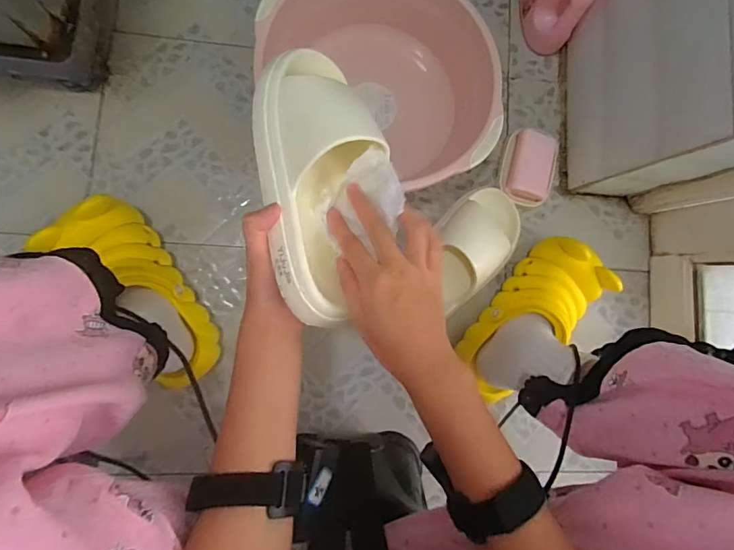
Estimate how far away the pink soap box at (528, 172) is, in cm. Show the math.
Edges: (528, 127), (528, 207)
Actual span: about 12.2 cm
Span in pixels = 207 - 127 = 80 px
Focal length: about 440 px
Depth = focal length * actual span / span in pixels = 440 * 12.2 / 80 = 67.1 cm
